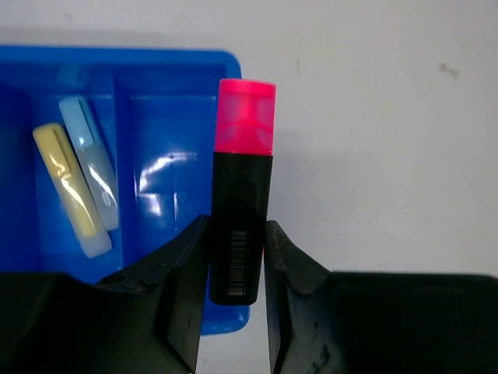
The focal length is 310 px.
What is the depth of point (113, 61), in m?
0.200
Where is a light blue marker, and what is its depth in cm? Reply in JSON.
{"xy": [89, 167], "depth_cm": 25.7}
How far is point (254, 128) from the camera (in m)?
0.125
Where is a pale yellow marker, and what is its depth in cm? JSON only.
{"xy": [66, 187], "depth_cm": 25.2}
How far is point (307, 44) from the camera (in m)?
0.304
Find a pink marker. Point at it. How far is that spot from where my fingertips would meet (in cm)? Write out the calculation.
Where the fingertips would meet: pixel (236, 224), depth ~ 14.9 cm
Pink marker: pixel (244, 117), depth ~ 12.4 cm
Ahead = object depth - fingertip depth = 12.4 - 14.9 = -2.5 cm
Right of the fingertips ~ 0.4 cm
Down from the fingertips ~ -4.6 cm
Total distance = sqrt(ahead**2 + right**2 + down**2) = sqrt((-2.5)**2 + 0.4**2 + (-4.6)**2) = 5.3 cm
